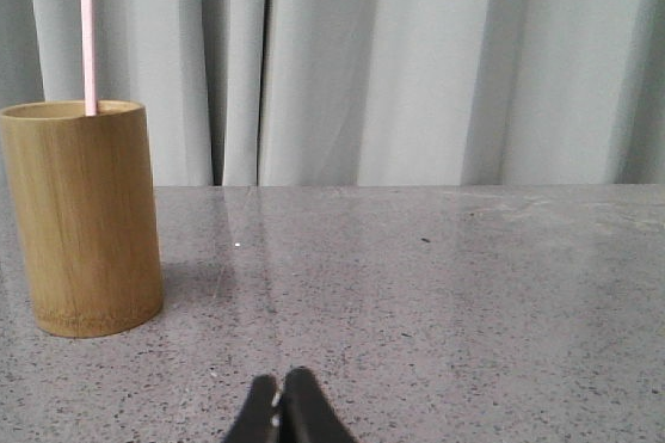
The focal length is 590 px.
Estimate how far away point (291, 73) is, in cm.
63.9
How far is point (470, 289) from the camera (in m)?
0.408
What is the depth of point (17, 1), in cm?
66.2
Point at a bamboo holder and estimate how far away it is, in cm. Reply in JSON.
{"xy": [80, 177], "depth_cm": 31.1}
